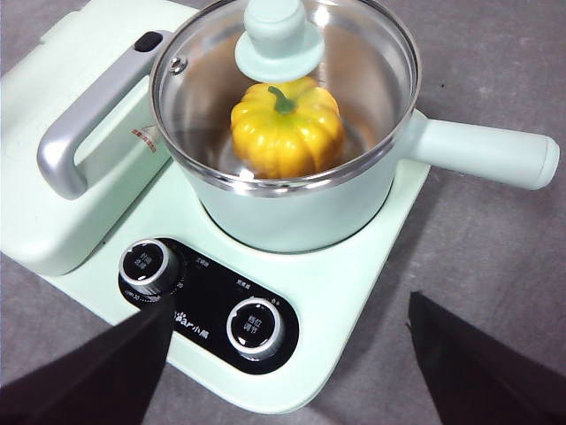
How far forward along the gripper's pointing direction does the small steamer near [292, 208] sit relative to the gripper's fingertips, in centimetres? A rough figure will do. 10 cm.
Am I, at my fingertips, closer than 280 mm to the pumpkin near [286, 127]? Yes.
